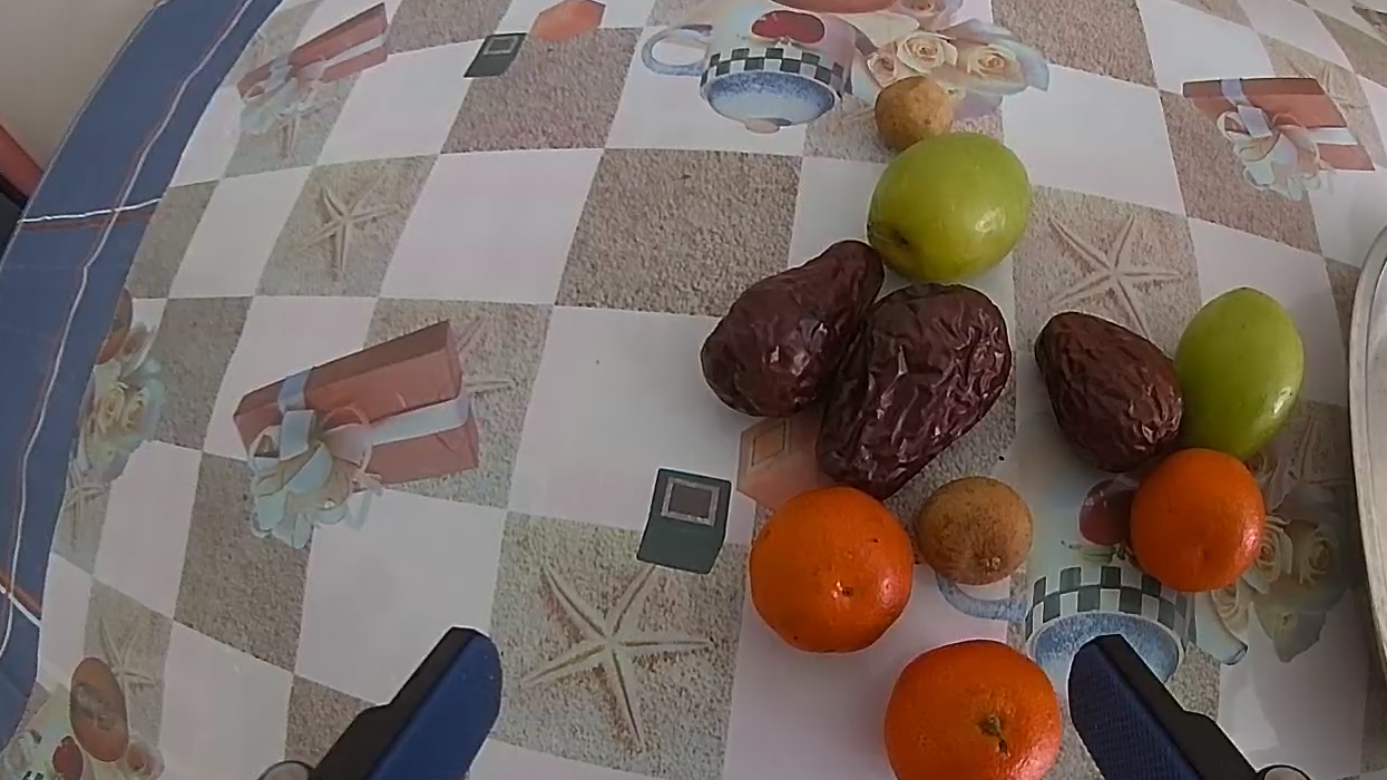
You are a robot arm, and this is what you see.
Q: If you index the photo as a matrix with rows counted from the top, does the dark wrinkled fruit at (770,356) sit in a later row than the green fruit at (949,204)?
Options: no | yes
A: yes
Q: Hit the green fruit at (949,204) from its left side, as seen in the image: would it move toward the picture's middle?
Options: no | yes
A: no
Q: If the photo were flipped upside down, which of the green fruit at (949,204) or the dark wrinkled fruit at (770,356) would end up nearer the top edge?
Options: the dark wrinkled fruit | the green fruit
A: the dark wrinkled fruit
